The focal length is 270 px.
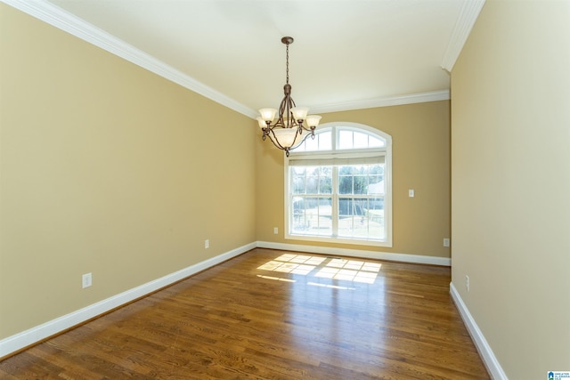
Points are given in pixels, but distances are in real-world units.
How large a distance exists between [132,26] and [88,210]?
5.79 feet

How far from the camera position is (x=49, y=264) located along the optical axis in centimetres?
228

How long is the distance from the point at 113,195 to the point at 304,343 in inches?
91.6

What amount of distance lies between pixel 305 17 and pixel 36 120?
2.38 metres

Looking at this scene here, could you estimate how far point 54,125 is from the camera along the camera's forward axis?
7.61ft

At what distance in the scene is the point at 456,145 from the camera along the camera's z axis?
9.34 feet

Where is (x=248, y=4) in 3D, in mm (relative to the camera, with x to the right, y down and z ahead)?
(-293, -1505, 2217)

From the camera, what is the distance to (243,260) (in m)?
4.62

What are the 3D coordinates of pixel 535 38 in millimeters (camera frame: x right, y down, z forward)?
(1191, -719, 1296)

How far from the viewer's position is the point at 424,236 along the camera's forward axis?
4.39m

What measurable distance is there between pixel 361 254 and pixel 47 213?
167 inches

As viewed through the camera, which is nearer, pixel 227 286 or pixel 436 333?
pixel 436 333

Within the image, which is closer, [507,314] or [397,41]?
[507,314]

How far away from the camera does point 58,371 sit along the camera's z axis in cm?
189

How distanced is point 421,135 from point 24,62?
4.79 meters

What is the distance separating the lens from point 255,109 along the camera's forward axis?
5.17 metres

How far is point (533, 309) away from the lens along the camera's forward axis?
4.37 feet

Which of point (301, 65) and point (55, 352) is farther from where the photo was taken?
point (301, 65)

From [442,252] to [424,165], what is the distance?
139 cm

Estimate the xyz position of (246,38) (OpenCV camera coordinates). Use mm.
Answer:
(-384, -1500, 2703)

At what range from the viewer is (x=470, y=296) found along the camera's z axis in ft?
7.82

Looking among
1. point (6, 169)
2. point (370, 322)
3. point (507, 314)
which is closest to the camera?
point (507, 314)

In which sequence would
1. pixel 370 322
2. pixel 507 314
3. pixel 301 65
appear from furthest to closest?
1. pixel 301 65
2. pixel 370 322
3. pixel 507 314
